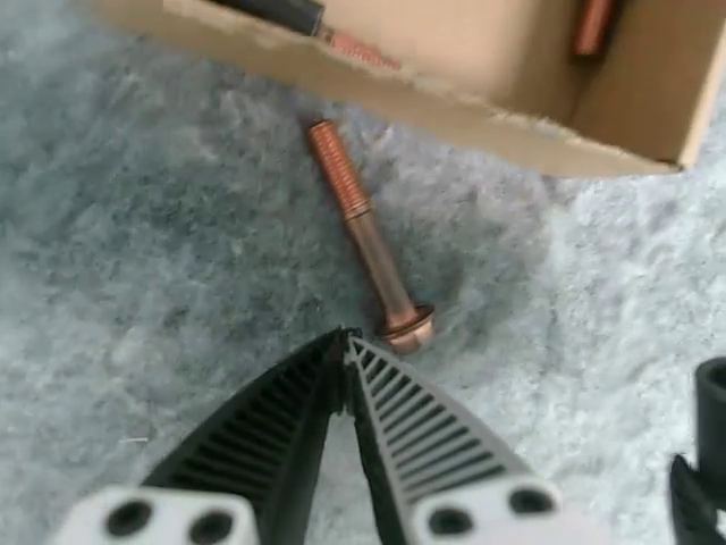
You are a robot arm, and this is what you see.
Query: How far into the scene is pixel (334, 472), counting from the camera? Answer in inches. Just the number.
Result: 6.6
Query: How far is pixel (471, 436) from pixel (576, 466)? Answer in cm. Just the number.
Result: 12.3
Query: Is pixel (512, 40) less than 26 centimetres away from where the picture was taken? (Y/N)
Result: Y
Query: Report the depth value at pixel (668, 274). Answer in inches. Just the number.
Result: 7.4
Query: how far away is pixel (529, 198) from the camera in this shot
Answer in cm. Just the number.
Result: 17.3
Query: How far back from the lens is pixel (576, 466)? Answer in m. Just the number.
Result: 0.191
